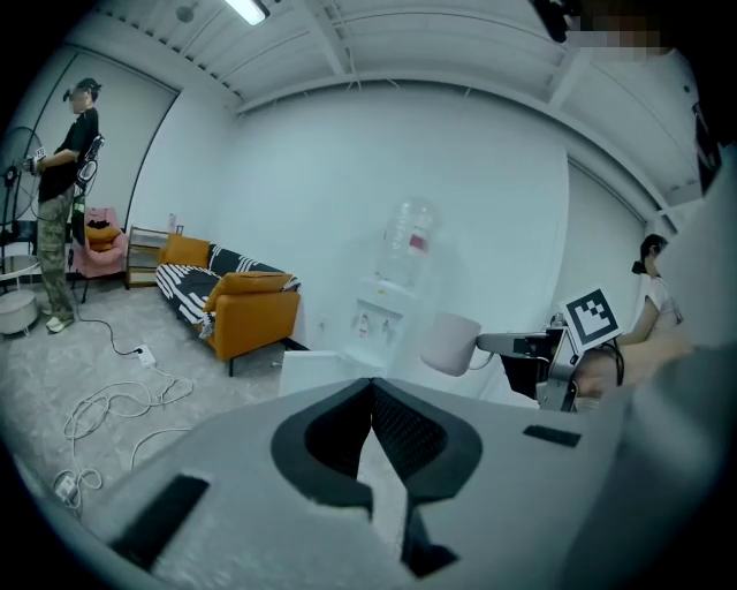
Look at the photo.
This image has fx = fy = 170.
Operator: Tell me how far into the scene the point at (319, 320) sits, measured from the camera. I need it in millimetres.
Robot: 1362 millimetres
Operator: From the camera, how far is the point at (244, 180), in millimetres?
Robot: 1563 millimetres
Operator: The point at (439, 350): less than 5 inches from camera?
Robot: no
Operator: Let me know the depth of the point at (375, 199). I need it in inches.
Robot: 46.2 inches
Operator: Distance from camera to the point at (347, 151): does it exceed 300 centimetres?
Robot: no
